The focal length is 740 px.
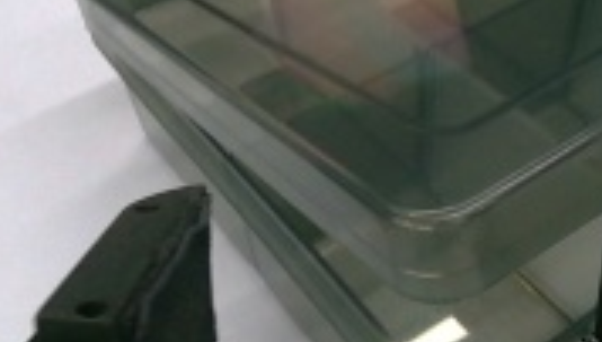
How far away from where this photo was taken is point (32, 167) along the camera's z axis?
0.201m

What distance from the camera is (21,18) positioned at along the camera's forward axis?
0.823ft

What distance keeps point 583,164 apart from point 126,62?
11.3 cm

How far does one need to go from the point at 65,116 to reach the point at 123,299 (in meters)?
0.149

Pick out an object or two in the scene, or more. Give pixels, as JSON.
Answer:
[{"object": "box", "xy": [525, 22]}]

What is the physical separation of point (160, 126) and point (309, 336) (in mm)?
64

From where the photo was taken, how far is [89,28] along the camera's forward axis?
7.10 inches

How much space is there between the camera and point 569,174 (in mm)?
90

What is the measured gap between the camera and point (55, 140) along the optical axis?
20.8 cm

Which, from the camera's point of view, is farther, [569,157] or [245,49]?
[245,49]

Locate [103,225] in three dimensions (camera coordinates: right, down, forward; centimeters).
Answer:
(-4.8, 1.4, 18.4)

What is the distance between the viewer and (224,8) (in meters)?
0.172

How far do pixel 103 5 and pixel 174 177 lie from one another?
0.152ft

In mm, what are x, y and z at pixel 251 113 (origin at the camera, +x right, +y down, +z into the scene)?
(-7, -9, 117)

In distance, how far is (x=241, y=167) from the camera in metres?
0.136

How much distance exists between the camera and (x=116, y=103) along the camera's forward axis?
0.709ft
